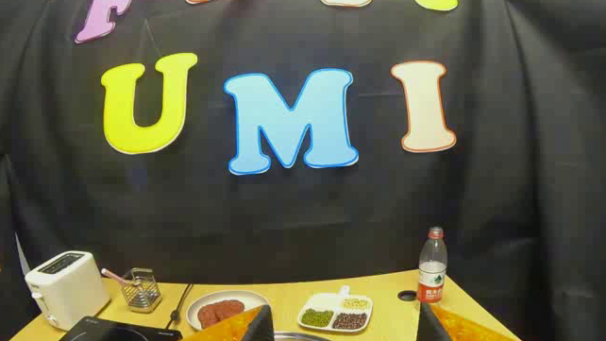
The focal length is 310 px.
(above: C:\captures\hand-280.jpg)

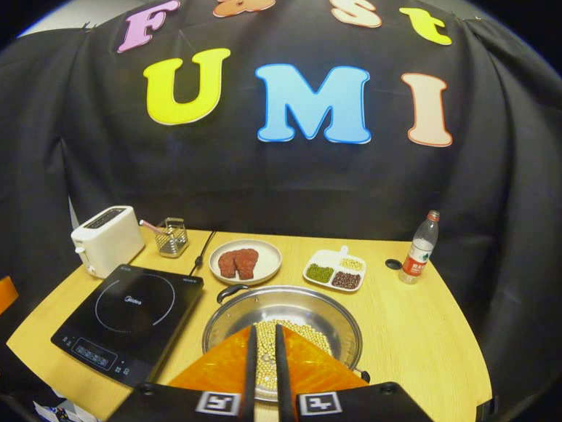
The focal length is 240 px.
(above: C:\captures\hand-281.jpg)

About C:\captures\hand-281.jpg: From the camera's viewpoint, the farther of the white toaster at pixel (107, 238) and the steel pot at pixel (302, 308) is the white toaster.
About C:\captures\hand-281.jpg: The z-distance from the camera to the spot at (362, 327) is four hundred twenty-two millimetres.
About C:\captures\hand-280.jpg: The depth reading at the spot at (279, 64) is seven hundred sixty-seven millimetres.
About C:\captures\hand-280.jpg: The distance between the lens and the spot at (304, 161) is seven hundred ninety-eight millimetres.
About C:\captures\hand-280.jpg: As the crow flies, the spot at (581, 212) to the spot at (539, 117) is three hundred thirty-nine millimetres.
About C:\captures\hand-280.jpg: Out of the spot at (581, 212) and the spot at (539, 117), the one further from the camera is the spot at (539, 117).
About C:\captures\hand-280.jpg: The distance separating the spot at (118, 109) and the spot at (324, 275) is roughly eight hundred seventeen millimetres.
